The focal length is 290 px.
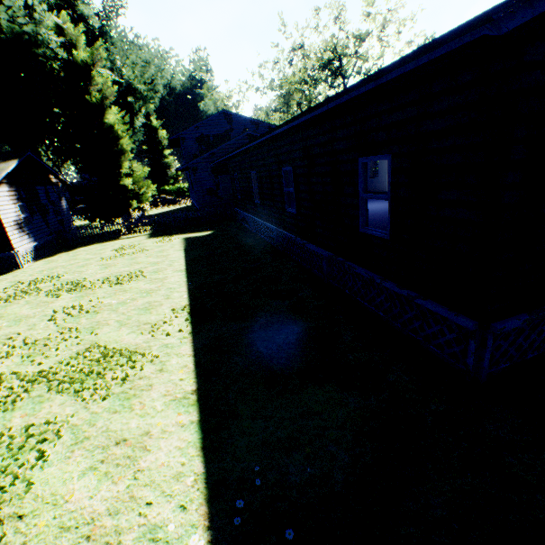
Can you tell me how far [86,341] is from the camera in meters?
7.42

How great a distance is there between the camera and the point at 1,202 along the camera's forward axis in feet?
51.5

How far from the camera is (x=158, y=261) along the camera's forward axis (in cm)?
1419

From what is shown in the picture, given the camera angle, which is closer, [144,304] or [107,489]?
[107,489]

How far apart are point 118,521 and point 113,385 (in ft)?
9.15

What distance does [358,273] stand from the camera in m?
7.34

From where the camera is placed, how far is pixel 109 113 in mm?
22874

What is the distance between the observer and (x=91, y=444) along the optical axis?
4.37 m

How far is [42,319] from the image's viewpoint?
9166 millimetres

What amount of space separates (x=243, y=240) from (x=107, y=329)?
9362mm

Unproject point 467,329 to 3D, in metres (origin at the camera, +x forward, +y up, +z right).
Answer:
(4.59, -0.89, 3.09)

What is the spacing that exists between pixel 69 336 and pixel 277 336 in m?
5.72

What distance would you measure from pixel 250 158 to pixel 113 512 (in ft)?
47.0

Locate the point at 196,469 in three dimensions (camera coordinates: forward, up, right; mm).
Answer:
(3791, -2617, -1004)

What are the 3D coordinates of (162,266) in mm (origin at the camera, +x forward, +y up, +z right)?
(13341, 306, -5106)

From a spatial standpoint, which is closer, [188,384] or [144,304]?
[188,384]

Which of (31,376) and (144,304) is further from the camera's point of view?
(144,304)

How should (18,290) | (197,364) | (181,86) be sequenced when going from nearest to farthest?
1. (197,364)
2. (18,290)
3. (181,86)

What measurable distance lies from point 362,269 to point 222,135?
103 ft

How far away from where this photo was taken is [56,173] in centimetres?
2252

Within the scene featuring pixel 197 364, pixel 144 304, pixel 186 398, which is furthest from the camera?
pixel 144 304

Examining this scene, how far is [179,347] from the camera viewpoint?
6.65 metres

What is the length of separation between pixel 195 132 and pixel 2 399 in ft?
105
